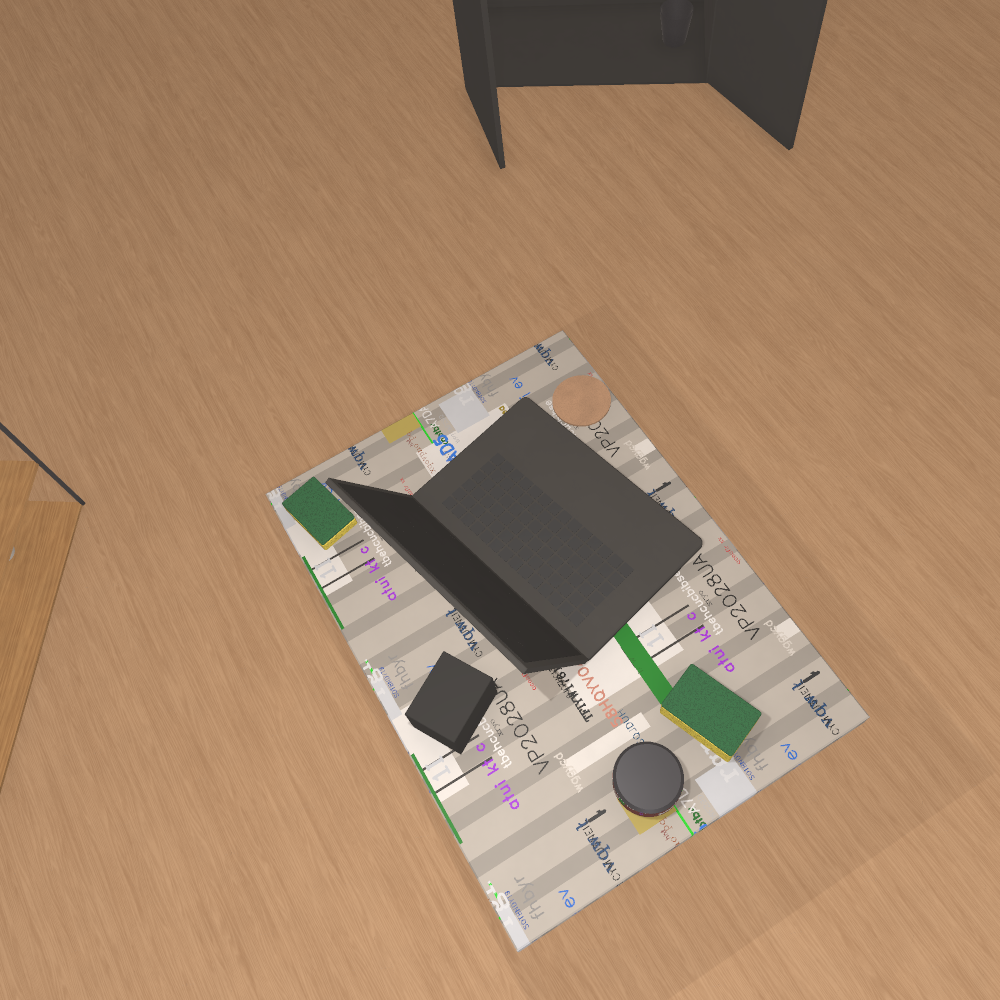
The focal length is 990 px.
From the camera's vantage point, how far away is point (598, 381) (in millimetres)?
1468

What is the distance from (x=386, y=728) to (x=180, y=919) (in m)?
0.49

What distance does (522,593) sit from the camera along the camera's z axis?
1.32m

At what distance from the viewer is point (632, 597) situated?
1306 millimetres

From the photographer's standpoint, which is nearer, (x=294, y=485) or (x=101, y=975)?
(x=294, y=485)

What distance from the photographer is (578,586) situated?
131.9 centimetres

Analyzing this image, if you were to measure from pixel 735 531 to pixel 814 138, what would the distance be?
43.35 inches

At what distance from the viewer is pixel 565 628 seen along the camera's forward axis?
1.29 metres

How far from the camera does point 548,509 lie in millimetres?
1372

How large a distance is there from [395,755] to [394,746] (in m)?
0.02

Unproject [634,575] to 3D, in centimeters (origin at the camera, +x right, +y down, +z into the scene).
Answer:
(18.0, 10.1, 131.9)

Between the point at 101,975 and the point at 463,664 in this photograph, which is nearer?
the point at 463,664

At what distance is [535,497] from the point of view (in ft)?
4.54

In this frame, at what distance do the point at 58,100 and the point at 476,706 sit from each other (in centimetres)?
239.0

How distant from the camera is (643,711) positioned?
4.101 ft

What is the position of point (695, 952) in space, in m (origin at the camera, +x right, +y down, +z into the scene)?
(0.331, 0.767, 1.672)

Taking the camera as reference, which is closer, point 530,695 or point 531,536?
point 530,695
